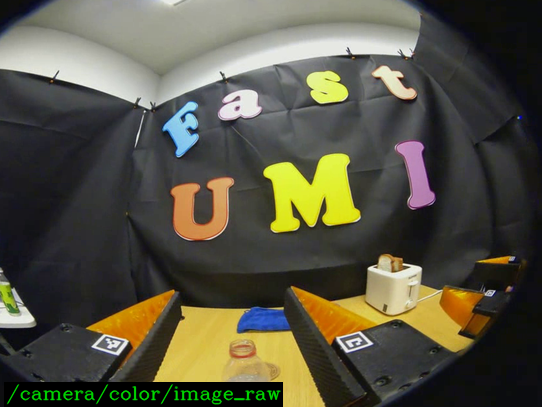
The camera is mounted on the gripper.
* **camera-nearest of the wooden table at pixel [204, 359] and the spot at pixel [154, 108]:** wooden table at pixel [204, 359]
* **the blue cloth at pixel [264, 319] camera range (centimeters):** 54
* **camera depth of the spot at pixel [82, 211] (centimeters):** 57
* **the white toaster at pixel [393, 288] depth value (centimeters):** 46
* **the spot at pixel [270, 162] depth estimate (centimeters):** 77
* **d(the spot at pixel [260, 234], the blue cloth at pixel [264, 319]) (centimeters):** 33
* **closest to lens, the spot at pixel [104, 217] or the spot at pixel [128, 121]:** spot at pixel [104, 217]
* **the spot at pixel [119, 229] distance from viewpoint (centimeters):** 71
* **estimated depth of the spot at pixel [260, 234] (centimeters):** 71
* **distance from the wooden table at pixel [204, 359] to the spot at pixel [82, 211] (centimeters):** 77
